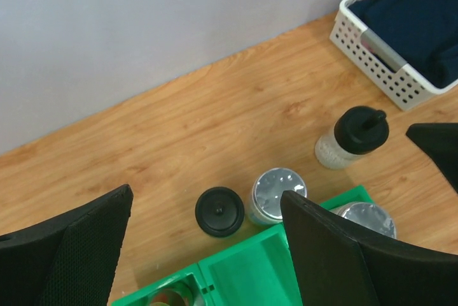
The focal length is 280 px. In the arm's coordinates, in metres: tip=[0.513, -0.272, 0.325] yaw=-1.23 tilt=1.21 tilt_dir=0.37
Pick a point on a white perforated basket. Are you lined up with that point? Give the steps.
White perforated basket: at (403, 84)
Going straight down, the gripper lands at: (217, 224)
Error right in the image: about 0.290 m
Error up in the image: about 0.223 m
Image right, in the arm's axes = (cos(yaw), sin(yaw)) = (cos(-1.23), sin(-1.23)) = (0.334, -0.942)
Image up, in the arm's axes = (-sin(yaw), cos(yaw)) = (0.942, 0.334)
Move = error right * image right + error up * image up = 0.290 * (0.334, -0.942) + 0.223 * (0.942, 0.334) = (0.307, -0.199) m
New position = tip + move = (0.513, -0.272) + (0.307, -0.199) = (0.820, -0.471) m
Distance to move = sqrt(0.307^2 + (-0.199)^2) = 0.366 m
Lined up (within 0.02 m)? 0.366 >= 0.02, so no
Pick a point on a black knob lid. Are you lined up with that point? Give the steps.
Black knob lid: at (362, 129)
Going straight down, the gripper lands at: (217, 224)
Error right in the image: about 0.185 m
Error up in the image: about 0.121 m
Image right, in the arm's axes = (cos(yaw), sin(yaw)) = (cos(-1.23), sin(-1.23)) = (0.334, -0.942)
Image up, in the arm's axes = (-sin(yaw), cos(yaw)) = (0.942, 0.334)
Move = error right * image right + error up * image up = 0.185 * (0.334, -0.942) + 0.121 * (0.942, 0.334) = (0.176, -0.134) m
New position = tip + move = (0.513, -0.272) + (0.176, -0.134) = (0.689, -0.406) m
Distance to move = sqrt(0.176^2 + (-0.134)^2) = 0.221 m
Lined up (within 0.02 m)? 0.221 >= 0.02, so no
